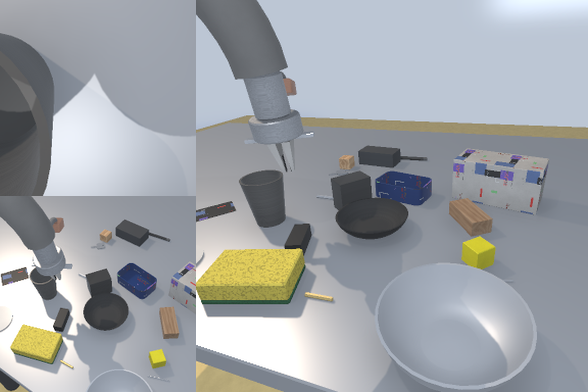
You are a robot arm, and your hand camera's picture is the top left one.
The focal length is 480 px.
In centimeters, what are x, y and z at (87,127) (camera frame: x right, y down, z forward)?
(-0.5, 1.4, 22.3)

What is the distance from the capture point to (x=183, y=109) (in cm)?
21.9

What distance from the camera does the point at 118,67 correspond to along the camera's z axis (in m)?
0.22

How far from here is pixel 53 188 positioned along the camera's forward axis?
230 millimetres

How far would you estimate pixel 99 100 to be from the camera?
8.68 inches

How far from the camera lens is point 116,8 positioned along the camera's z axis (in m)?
0.21

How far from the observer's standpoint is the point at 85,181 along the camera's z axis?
0.23 metres

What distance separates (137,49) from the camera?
0.705 ft

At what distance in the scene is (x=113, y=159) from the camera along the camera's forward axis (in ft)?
0.74

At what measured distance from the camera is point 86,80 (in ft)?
0.72

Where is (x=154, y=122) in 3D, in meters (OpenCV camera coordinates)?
(0.026, 0.011, 0.221)
